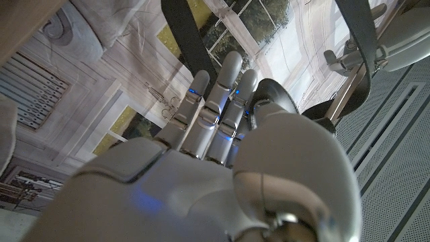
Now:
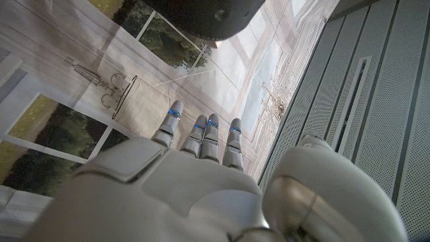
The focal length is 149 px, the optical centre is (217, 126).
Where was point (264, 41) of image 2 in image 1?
[296, 72]
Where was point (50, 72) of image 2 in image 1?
[135, 92]
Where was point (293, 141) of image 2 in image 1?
hidden
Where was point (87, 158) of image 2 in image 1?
hidden
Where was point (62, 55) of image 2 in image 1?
[143, 81]
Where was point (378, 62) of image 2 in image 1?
out of view
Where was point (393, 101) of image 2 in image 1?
out of view
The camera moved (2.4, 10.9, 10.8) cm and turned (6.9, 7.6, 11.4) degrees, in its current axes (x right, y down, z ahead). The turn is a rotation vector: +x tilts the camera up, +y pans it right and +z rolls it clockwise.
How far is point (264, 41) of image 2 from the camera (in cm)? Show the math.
Match in image 1: (296, 72)
Lens distortion: small, but non-square pixels can throw off triangulation
Depth ≈ 53.9 cm
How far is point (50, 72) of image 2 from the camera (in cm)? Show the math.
Match in image 1: (135, 92)
Lens distortion: small, but non-square pixels can throw off triangulation
Depth ≈ 29.0 cm
